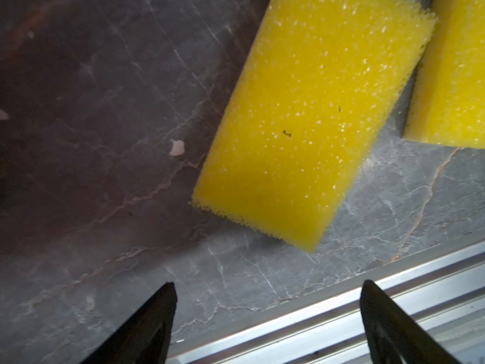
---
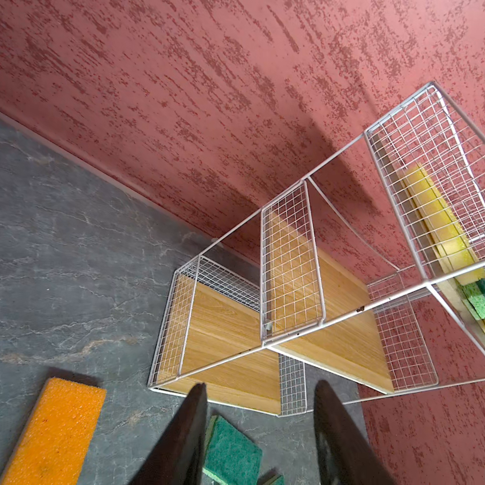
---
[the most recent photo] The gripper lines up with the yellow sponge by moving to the left.
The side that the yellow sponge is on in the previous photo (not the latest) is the right.
